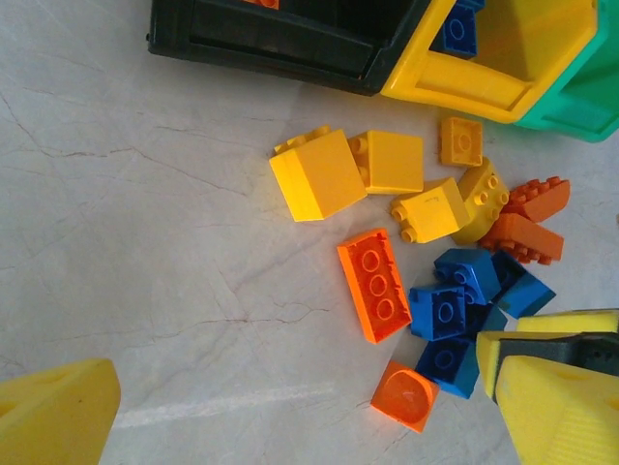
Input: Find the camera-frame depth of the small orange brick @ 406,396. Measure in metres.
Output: 0.240
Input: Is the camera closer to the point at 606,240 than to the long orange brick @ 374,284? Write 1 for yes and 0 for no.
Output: 0
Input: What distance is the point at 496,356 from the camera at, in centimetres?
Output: 20.5
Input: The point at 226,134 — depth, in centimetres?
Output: 20.0
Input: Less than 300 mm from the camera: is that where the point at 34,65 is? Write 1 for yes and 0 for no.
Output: 1
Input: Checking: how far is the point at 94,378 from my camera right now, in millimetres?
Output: 84
